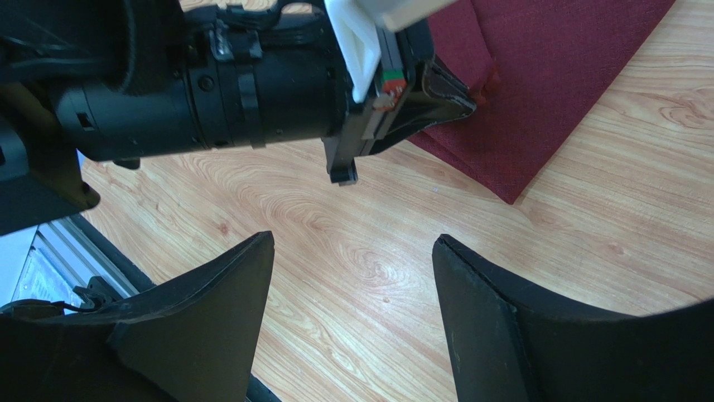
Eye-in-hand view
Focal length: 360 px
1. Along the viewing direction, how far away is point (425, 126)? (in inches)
9 inches.
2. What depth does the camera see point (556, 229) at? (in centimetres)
It's roughly 26 centimetres from the lens.
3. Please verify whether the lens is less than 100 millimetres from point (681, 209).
no
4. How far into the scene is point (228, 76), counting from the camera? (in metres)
It's about 0.14 metres away.
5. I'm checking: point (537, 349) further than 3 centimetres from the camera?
yes
